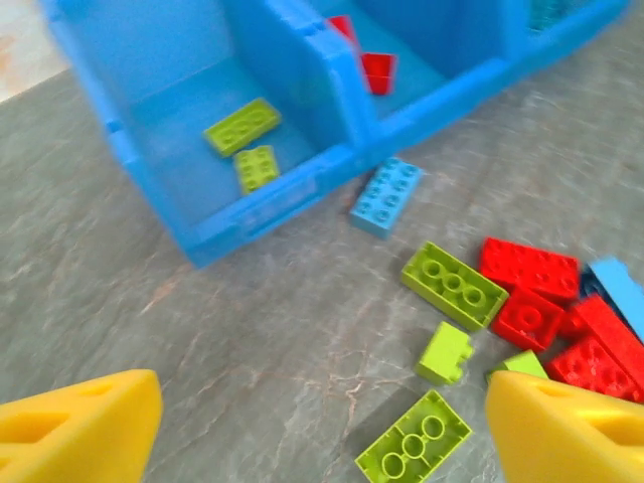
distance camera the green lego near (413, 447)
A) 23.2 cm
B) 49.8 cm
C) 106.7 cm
A
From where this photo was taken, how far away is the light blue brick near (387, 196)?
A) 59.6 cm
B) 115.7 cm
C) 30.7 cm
C
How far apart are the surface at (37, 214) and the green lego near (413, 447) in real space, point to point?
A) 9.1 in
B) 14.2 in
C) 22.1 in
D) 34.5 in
B
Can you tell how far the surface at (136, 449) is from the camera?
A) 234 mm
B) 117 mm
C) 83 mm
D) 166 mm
C
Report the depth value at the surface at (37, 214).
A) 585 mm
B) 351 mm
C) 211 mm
B
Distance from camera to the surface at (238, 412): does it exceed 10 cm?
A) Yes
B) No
A
